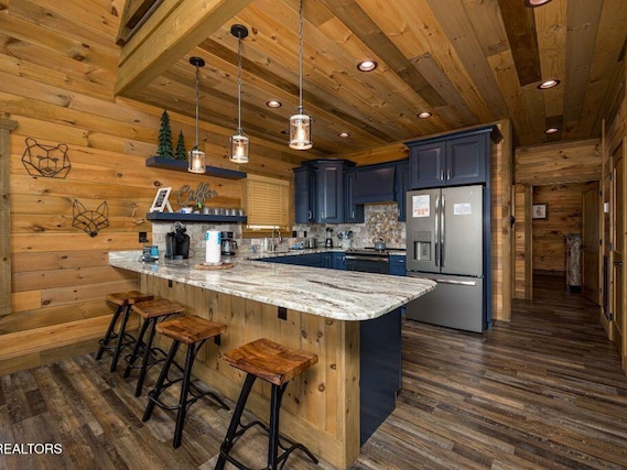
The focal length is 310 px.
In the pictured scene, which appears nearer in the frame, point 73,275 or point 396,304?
point 396,304

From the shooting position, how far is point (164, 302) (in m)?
2.60

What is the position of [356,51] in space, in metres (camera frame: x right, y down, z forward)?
(0.35, -1.49, 2.49)

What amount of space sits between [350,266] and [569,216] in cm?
614

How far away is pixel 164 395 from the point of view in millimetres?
2289

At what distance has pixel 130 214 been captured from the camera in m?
3.32

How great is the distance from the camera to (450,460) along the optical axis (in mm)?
1658

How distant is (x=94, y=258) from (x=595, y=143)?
6875 mm

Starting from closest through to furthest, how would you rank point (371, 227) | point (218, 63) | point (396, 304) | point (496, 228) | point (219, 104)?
point (396, 304) → point (218, 63) → point (219, 104) → point (496, 228) → point (371, 227)

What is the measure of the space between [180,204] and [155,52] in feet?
5.71

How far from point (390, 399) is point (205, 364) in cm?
145

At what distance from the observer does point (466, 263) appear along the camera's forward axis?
364cm

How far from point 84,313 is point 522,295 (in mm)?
6351

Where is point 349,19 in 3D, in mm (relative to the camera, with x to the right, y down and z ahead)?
(254, -1512, 2159)

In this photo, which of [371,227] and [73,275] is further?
[371,227]

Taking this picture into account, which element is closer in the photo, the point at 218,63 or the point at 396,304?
the point at 396,304

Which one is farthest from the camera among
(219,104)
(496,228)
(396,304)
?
(496,228)

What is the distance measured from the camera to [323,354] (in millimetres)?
1661

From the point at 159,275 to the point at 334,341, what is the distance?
1393mm

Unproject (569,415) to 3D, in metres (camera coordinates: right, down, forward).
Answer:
(1.68, 1.19, 2.03)

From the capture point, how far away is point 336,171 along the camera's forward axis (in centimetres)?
521

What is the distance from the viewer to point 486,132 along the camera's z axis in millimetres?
3580

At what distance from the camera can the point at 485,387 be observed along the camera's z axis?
2.38 meters
